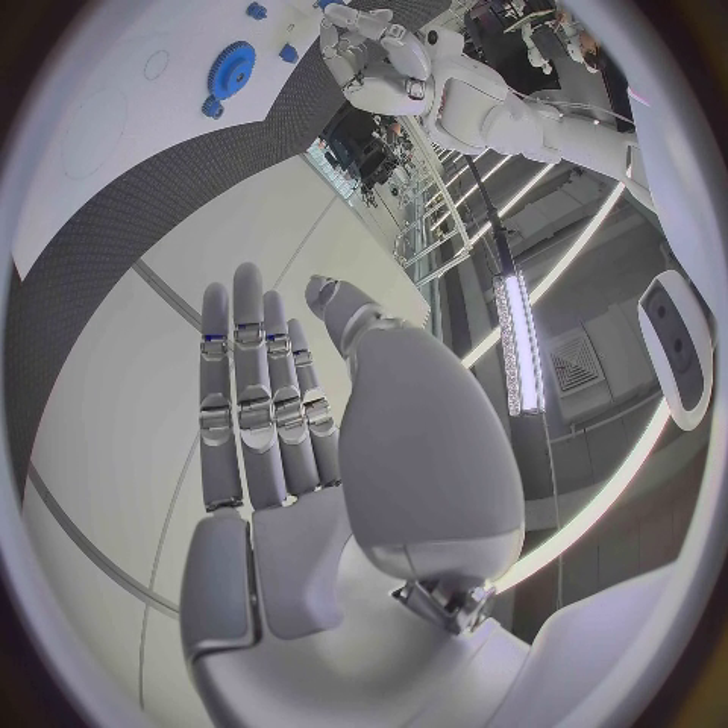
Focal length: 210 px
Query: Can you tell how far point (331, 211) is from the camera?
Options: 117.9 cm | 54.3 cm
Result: 117.9 cm
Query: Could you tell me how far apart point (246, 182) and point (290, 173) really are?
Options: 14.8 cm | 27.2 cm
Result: 27.2 cm
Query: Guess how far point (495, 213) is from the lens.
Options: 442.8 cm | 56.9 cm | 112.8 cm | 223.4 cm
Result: 56.9 cm
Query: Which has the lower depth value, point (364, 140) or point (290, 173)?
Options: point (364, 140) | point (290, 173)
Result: point (290, 173)
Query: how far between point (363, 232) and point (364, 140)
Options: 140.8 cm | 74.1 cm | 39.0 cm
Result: 74.1 cm
